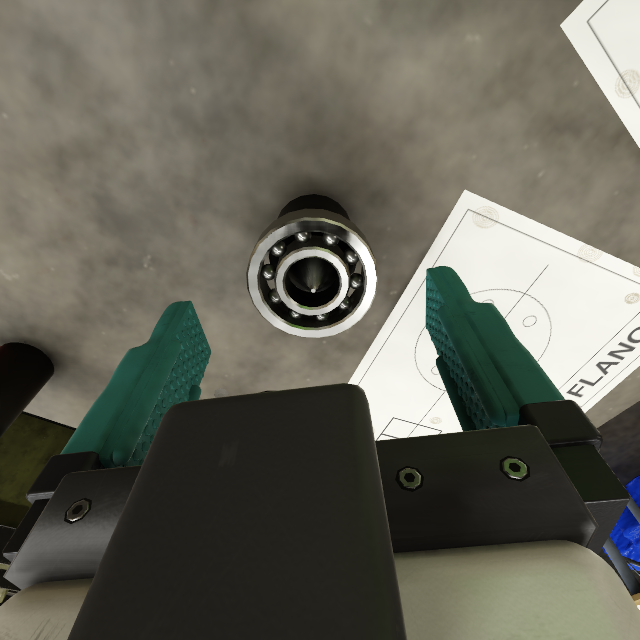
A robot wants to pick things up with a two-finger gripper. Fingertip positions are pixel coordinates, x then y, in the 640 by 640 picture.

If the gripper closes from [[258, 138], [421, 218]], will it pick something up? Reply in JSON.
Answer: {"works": false, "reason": "slips"}

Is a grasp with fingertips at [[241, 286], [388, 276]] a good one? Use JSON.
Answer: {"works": true}

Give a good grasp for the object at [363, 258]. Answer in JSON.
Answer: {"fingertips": [[233, 258], [391, 260]]}

